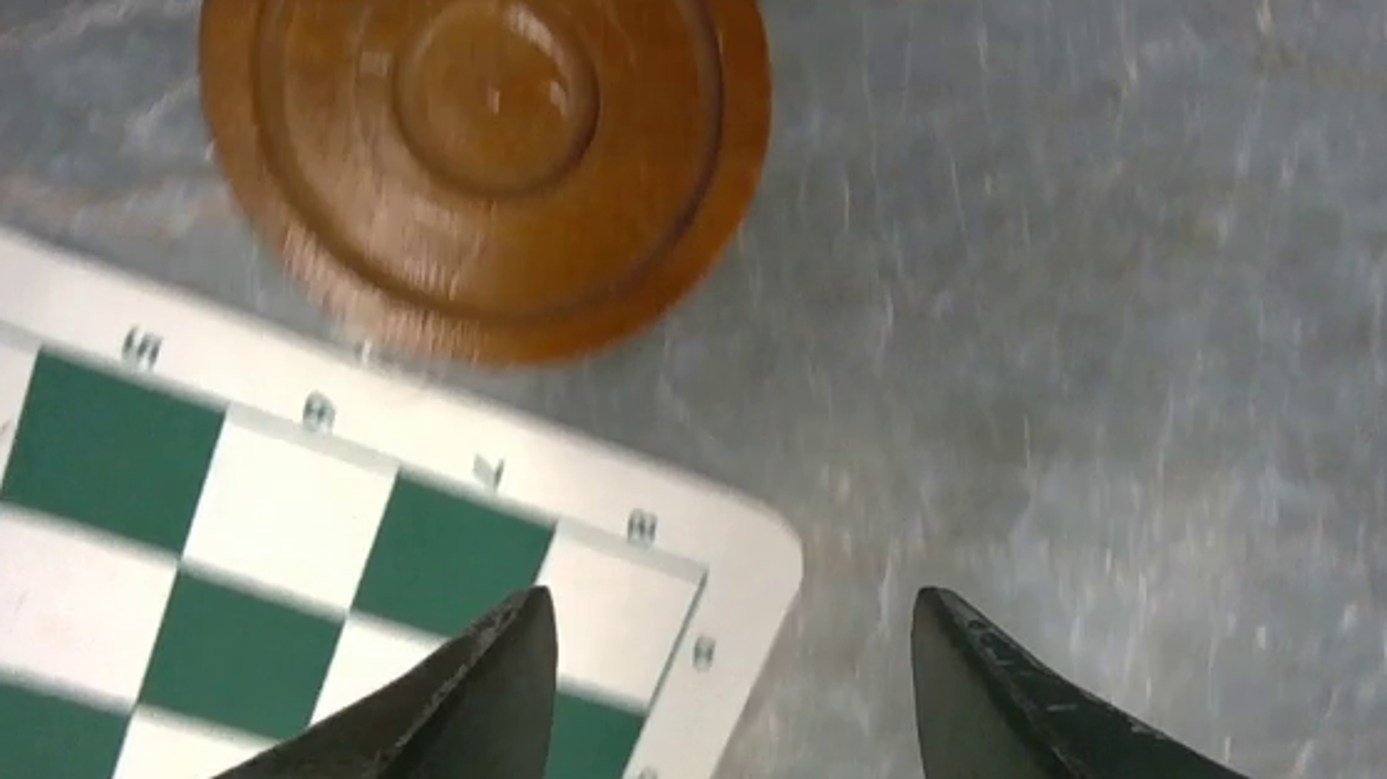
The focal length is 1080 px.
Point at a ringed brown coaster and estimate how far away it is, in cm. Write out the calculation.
Position in the image: (492, 83)
Edge pixels: (212, 122), (767, 122)
Apparent size = 767 - 212 = 555 px
Actual size: about 10.8 cm
Depth = focal length * actual size / apparent size = 1080 * 10.8 / 555 = 21.0 cm
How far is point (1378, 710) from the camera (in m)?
0.299
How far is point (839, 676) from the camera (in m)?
0.268
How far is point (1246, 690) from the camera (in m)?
0.290
